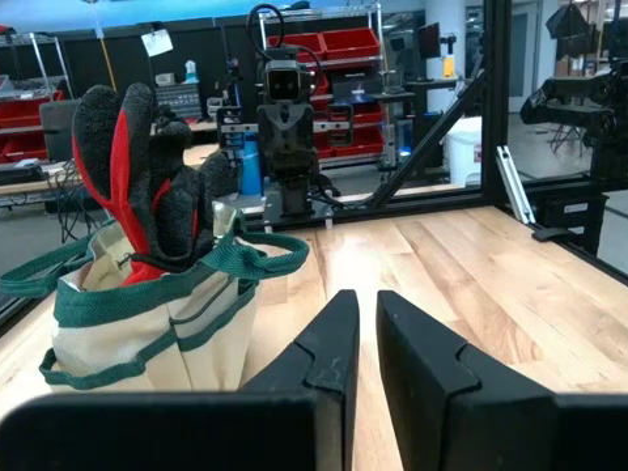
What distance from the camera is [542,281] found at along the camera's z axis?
1.570ft

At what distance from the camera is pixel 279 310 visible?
488 mm

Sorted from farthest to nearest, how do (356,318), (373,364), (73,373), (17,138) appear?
(17,138)
(373,364)
(73,373)
(356,318)

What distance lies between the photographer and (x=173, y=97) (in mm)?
4496

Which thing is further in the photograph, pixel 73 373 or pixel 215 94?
pixel 215 94

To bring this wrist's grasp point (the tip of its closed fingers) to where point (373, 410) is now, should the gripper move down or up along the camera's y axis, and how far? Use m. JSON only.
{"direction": "down", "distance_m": 0.114}

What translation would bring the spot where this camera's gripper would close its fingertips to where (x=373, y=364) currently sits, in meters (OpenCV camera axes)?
(0.039, 0.095, 0.265)

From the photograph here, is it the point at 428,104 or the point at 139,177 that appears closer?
the point at 139,177

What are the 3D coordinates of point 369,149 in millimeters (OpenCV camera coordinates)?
(591, -903, 4464)

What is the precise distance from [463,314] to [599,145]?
557mm

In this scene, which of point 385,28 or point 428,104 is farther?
point 385,28

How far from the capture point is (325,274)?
1.859ft

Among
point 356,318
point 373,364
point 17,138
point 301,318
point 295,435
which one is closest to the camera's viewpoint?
point 295,435

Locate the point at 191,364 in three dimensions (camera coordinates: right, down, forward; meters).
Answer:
(-0.078, 0.082, 0.273)

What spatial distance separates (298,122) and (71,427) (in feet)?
1.82

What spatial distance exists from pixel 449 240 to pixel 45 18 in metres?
4.87

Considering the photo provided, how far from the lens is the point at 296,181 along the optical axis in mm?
737

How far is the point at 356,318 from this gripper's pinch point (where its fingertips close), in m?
0.02

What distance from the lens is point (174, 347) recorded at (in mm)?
262

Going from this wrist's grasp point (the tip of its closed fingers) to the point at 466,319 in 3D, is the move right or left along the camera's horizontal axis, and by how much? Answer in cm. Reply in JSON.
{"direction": "right", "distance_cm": 14.2}

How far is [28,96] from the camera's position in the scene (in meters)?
4.16

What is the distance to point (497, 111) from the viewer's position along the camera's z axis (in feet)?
2.32

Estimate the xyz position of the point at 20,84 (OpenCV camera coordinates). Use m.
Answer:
(-2.841, -1.464, 4.193)

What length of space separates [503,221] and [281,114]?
39.1 cm

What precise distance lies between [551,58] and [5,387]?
18.024ft

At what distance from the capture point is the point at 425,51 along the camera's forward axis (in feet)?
11.79

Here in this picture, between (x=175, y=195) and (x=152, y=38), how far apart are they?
185.52 inches
